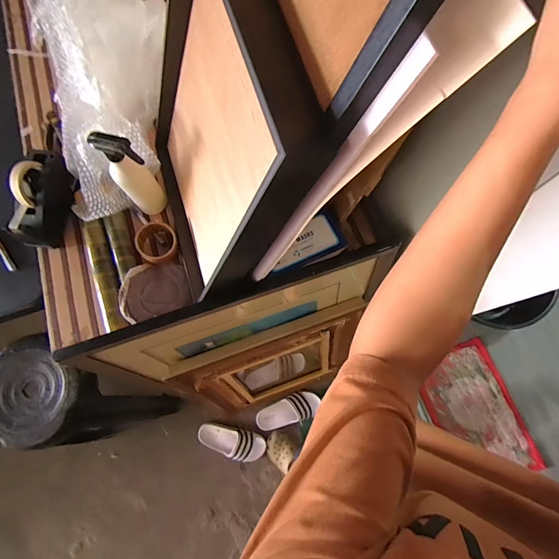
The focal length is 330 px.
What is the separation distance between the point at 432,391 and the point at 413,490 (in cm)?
113.4

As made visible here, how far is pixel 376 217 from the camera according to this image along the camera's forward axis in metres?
0.764

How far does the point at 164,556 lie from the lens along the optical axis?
1.321 metres

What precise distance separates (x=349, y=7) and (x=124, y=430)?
1615mm

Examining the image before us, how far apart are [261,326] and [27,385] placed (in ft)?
2.128

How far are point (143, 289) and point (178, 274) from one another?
81mm

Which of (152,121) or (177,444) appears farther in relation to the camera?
(177,444)

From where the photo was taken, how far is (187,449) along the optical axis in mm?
1381

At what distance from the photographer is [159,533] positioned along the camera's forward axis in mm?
1340

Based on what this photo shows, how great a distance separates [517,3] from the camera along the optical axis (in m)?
0.238

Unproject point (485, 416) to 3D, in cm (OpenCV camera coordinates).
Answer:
(82.9, 55.1, 133.9)

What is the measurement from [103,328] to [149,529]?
111.6cm

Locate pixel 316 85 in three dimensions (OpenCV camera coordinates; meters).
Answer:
(0.037, -0.196, 0.336)

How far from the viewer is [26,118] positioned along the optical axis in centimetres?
88.0

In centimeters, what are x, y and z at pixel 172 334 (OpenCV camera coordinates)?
(-26.3, 13.6, 81.8)

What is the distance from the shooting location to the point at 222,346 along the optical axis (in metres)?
0.856

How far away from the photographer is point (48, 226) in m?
0.750

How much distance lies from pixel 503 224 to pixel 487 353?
1.402 m

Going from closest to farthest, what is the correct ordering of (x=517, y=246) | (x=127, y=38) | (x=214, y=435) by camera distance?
(x=517, y=246)
(x=127, y=38)
(x=214, y=435)

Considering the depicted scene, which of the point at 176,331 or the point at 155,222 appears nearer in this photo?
the point at 155,222

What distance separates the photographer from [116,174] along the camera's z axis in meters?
0.650

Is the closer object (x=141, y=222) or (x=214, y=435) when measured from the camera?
(x=141, y=222)

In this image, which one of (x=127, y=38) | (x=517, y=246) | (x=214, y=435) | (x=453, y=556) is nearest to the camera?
(x=453, y=556)
